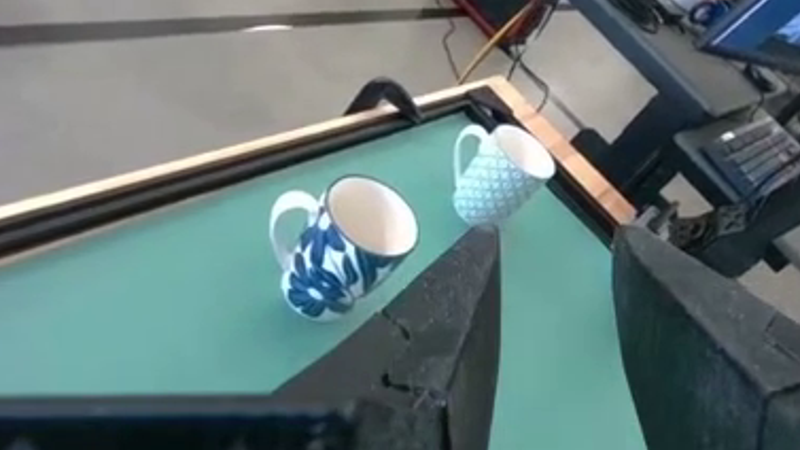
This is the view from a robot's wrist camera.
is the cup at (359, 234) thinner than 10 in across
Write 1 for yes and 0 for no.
1
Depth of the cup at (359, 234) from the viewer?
20.9 in
